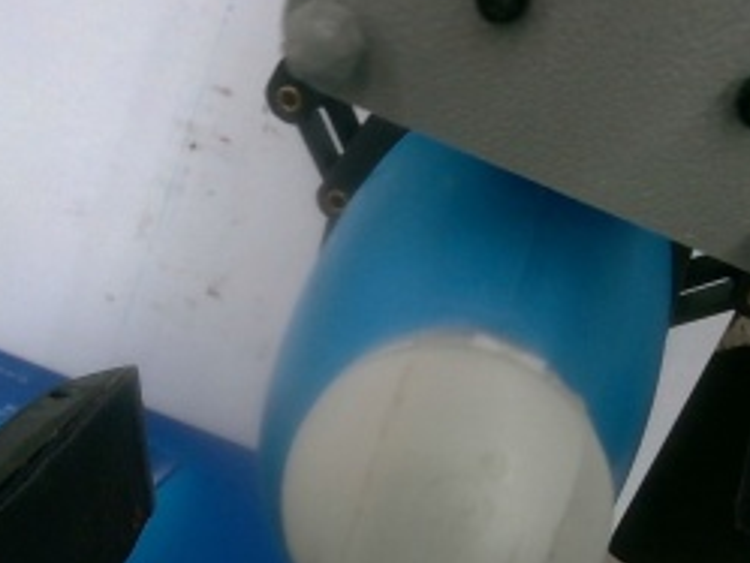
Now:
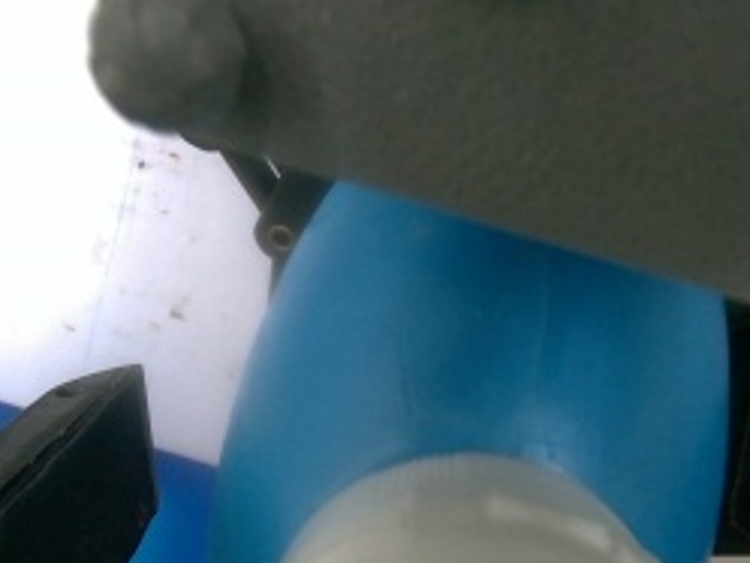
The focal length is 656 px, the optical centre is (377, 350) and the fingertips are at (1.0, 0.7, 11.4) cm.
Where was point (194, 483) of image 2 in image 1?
[220, 459]
